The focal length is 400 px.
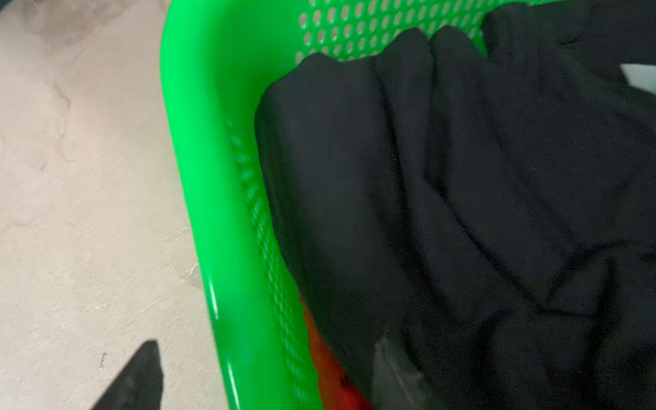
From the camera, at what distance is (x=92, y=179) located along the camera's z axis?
0.204 metres

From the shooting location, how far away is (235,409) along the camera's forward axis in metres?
0.118

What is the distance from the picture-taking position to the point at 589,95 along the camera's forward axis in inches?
7.72

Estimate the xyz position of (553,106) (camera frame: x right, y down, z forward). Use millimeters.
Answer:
(99, -43, 192)

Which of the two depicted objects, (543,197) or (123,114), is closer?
(543,197)

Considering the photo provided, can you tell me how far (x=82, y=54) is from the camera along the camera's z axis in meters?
0.217

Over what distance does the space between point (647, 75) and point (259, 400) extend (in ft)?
0.821

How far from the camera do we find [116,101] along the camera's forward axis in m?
0.215

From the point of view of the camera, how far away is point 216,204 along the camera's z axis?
12.7 centimetres

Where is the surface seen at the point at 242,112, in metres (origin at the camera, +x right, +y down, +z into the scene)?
(-0.038, -0.038, 0.169)

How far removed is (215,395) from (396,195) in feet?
0.402

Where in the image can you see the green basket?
(230, 104)

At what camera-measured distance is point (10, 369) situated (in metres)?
0.179

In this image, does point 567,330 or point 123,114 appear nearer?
point 567,330

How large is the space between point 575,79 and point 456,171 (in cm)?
7.0

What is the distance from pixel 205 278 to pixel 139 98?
0.144m

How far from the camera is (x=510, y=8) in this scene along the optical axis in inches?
7.62

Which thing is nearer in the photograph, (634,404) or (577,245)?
(634,404)

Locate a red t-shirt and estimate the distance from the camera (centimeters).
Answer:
(347, 406), 17.4 centimeters

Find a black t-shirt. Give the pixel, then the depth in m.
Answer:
(539,196), 0.193 m
